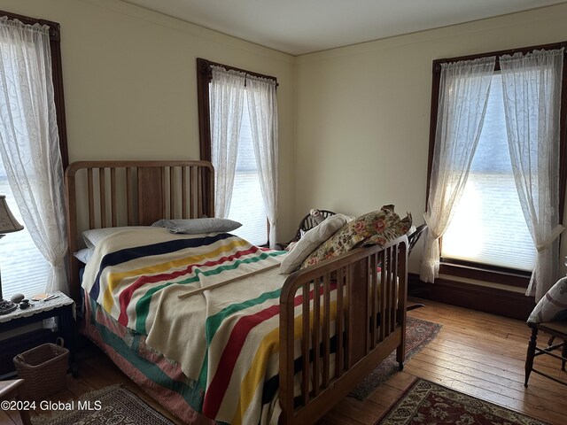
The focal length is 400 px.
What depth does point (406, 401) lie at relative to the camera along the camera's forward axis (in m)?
2.27

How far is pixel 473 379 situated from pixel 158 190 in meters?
2.65

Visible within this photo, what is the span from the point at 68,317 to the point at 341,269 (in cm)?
176

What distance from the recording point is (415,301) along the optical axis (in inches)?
155

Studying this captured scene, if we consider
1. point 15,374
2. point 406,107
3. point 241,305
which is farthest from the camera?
point 406,107

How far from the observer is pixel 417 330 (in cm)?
324

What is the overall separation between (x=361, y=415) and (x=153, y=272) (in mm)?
1499

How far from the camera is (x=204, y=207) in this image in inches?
144

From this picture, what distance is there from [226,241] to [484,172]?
2359 mm

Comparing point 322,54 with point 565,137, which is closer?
point 565,137

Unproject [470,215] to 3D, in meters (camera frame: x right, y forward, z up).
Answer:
(1.73, 3.65, -0.03)

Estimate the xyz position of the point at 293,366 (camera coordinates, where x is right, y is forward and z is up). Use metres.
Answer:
(0.04, 1.67, -0.65)

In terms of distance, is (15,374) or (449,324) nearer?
(15,374)

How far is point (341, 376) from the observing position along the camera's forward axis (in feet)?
6.53

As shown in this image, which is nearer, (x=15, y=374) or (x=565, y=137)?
(x=15, y=374)

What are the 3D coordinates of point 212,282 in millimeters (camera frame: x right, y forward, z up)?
(-428, 2371, -423)

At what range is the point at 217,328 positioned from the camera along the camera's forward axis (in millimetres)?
1796

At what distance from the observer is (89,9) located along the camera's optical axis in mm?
2805

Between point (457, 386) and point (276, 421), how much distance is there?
4.61ft

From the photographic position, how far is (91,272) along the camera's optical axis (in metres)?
2.54

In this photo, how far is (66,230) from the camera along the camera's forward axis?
2.74m

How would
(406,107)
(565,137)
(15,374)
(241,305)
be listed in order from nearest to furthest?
(241,305)
(15,374)
(565,137)
(406,107)

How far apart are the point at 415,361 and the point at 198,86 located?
2.88 metres
